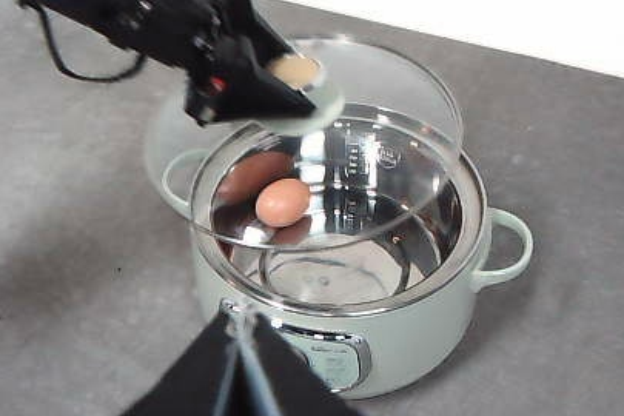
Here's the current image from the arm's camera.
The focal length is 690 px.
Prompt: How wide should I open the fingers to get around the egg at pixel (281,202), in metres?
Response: 0.053 m

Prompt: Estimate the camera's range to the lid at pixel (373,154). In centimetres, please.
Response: 62.0 cm

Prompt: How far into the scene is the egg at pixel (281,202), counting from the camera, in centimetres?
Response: 63.1 cm

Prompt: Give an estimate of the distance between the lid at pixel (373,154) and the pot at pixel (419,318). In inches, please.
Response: 6.8 in

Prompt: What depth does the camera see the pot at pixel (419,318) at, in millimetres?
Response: 500 mm

